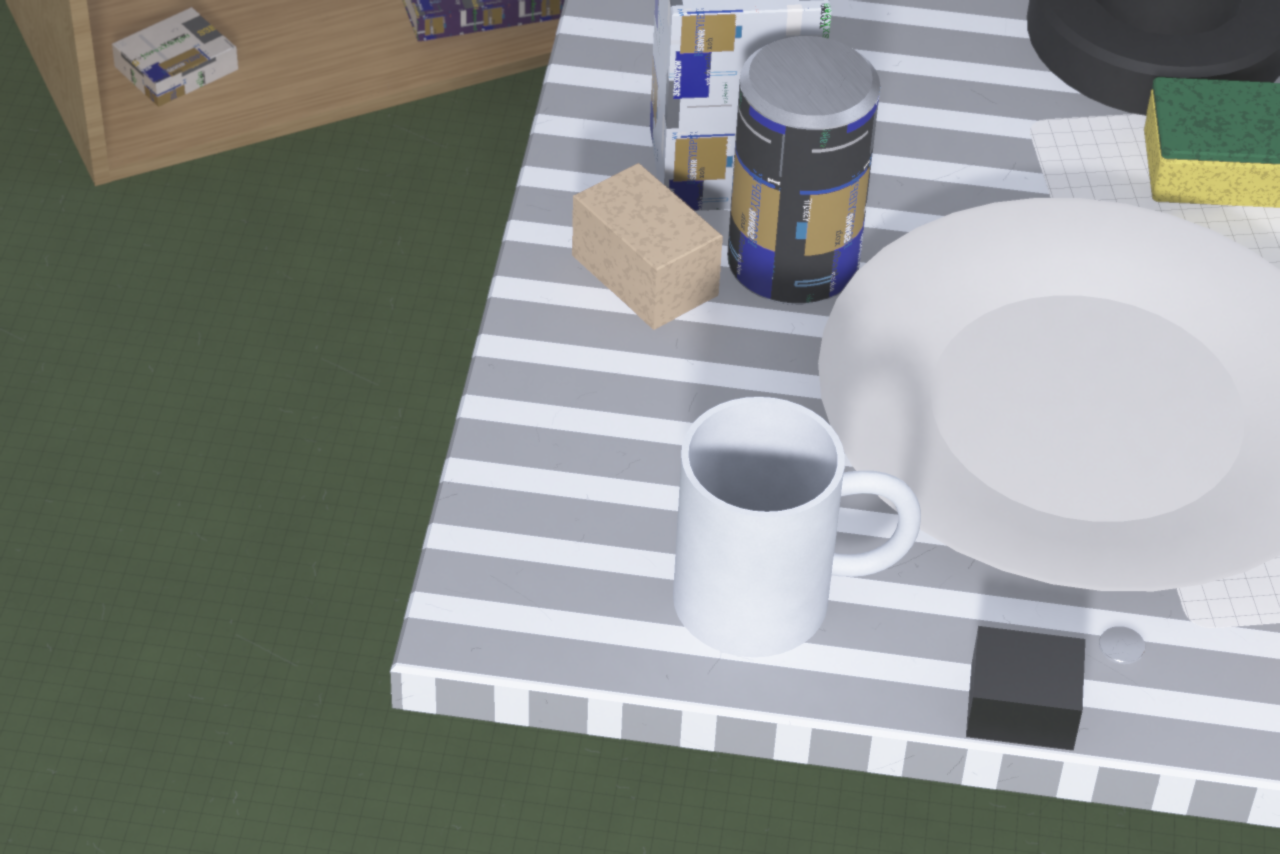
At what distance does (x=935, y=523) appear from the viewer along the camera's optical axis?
1.333 metres

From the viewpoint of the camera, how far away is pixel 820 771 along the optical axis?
2.105 metres

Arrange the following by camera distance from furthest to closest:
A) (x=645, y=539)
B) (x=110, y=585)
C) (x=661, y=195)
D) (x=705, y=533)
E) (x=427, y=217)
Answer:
(x=427, y=217) > (x=110, y=585) > (x=661, y=195) > (x=645, y=539) > (x=705, y=533)

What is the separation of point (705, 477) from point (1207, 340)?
29.1 cm

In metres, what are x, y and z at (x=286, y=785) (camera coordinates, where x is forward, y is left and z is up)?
(2.082, 0.249, -0.253)

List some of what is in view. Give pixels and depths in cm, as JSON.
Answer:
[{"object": "can", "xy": [801, 169], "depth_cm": 138.3}, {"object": "coin", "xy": [1122, 645], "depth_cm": 130.8}]

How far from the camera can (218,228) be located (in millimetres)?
2473

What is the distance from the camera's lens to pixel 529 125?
8.447 ft

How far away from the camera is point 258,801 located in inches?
81.58

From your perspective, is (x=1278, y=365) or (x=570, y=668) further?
(x=1278, y=365)

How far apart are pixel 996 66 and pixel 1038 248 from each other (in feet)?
0.510

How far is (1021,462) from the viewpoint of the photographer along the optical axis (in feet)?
4.524

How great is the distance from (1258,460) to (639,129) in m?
0.372

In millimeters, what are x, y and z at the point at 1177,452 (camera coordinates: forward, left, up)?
(1386, -252, -12)

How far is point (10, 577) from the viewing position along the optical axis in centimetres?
220.5

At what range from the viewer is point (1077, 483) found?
53.97 inches

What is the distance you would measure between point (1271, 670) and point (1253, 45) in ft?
1.292
